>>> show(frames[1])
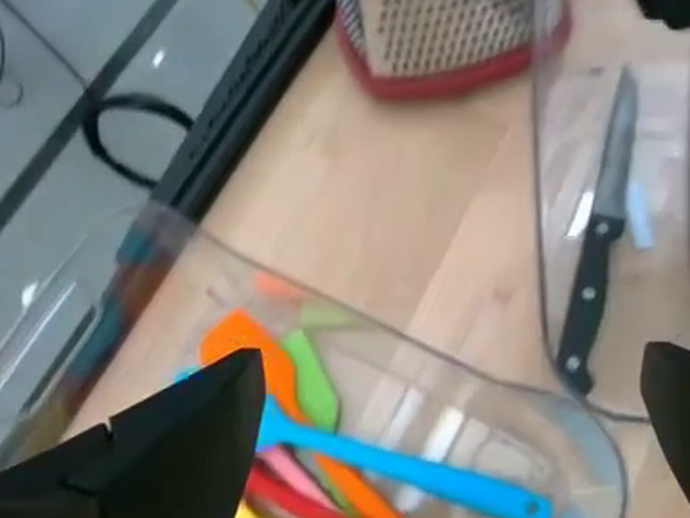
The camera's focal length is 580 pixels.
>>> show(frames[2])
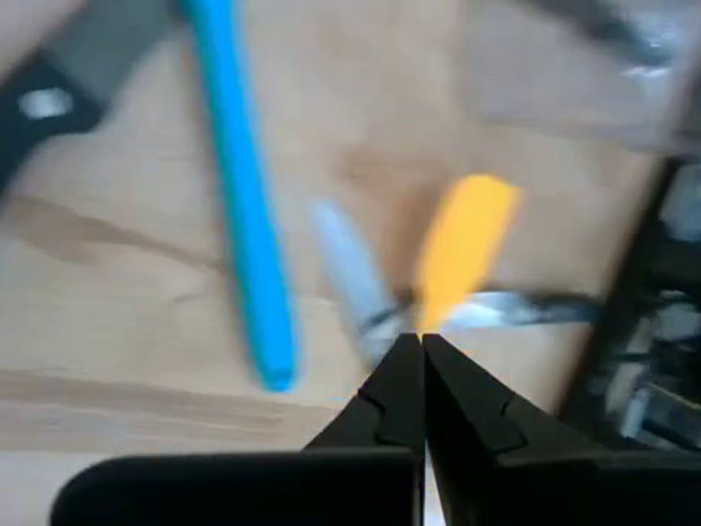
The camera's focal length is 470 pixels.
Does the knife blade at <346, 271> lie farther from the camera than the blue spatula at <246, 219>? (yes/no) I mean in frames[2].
yes
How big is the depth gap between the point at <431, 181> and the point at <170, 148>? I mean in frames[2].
7.5 cm
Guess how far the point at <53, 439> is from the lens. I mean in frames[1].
35.6 cm
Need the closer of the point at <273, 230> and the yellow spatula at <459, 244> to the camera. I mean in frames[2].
the point at <273, 230>
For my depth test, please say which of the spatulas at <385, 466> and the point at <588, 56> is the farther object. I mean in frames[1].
the point at <588, 56>
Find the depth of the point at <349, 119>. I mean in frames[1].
39.9 cm
